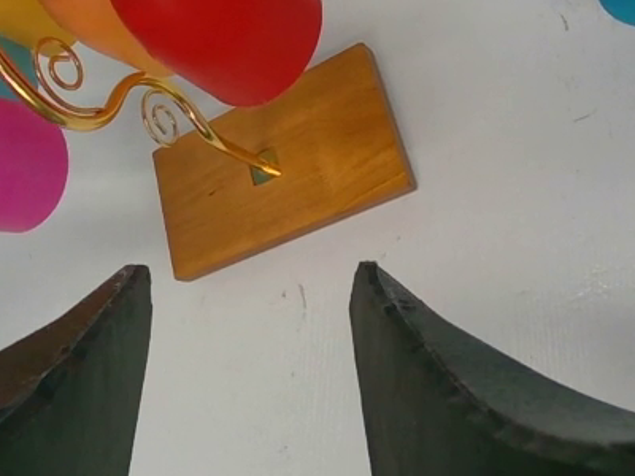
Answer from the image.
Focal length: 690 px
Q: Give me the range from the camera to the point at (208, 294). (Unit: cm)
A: 57.0 cm
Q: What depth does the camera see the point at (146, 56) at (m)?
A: 0.371 m
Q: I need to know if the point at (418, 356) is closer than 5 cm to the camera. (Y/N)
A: N
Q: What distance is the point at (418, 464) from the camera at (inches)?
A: 3.6 in
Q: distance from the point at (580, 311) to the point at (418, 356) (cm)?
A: 37.7 cm
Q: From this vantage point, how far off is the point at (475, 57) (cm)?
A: 49.5 cm
